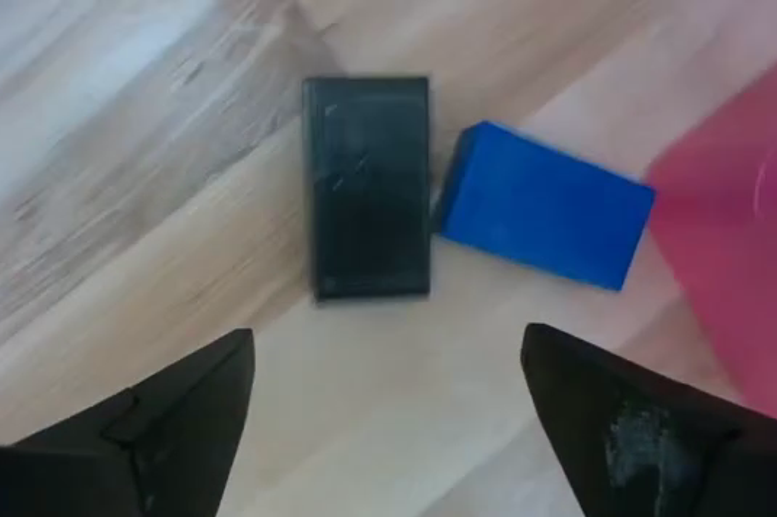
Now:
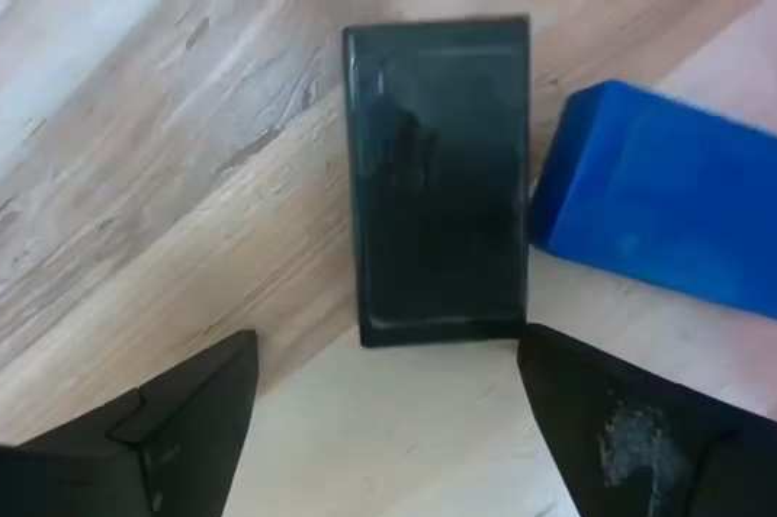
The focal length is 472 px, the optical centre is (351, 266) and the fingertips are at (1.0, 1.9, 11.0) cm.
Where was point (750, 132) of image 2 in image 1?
[580, 163]
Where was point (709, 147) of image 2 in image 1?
[551, 170]
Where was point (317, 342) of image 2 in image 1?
[280, 306]
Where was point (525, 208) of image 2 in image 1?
[429, 208]
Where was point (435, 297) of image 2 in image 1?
[368, 268]
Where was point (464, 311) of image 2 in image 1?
[389, 278]
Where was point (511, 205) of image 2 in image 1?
[420, 206]
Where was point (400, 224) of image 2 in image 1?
[342, 215]
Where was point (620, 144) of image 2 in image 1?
[492, 165]
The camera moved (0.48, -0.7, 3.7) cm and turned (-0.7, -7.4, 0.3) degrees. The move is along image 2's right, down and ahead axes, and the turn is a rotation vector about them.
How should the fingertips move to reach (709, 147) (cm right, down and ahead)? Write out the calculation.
Match in image 1: (551, 170)
Lens distortion: small
With the camera's turn undone = (551, 170) rotated by (0.7, 7.4, -0.3) degrees = (628, 156)
Disparity in x = 628 − 709 = -81 px
Pixels from centre = 628 − 351 = 277 px
Depth = (focal length × move right − pixels from centre × move ahead) / disparity = (472 × 0.48 − 277 × 3.7) / (-81) = (226.56 − 1024.9) / (-81) = -798.34 / (-81) = 9.9 cm
Right of the camera = (x − centre x) × depth / focal length = (709 − 351) × 9.9 / 472 = 7.5 cm
Down from the camera = (y − centre y) × depth / focal length = (147 − 266) × 9.9 / 472 = -2.5 cm
From the fingertips = (right, down, depth) − fingertips = (7.5, -2.5, 9.9) − (1.0, 1.9, 11.0) = (6.5, -4.4, -1.1) cm
Between the fingers? no
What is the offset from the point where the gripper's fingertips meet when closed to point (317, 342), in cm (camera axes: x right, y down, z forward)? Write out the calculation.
Match in image 1: (280, 306)
Lens distortion: small
With the camera's turn undone = (280, 306) rotated by (0.7, 7.4, -0.3) degrees = (342, 300)
Disparity in y = 300 − 342 = -42 px
Pixels from centre = 300 − 266 = 34 px
Depth = (focal length × move down − pixels from centre × move ahead) / disparity = (472 × (-0.7) − 34 × 3.7) / (-42) = (-330.4 − 125.8) / (-42) = -456.2 / (-42) = 10.9 cm
Right of the camera = (x − centre x) × depth / focal length = (317 − 351) × 10.9 / 472 = -0.8 cm
Down from the camera = (y − centre y) × depth / focal length = (342 − 266) × 10.9 / 472 = 1.8 cm
From the fingertips = (right, down, depth) − fingertips = (-0.8, 1.8, 10.9) − (1.0, 1.9, 11.0) = (-1.8, -0.1, -0.1) cm
Between the fingers? yes
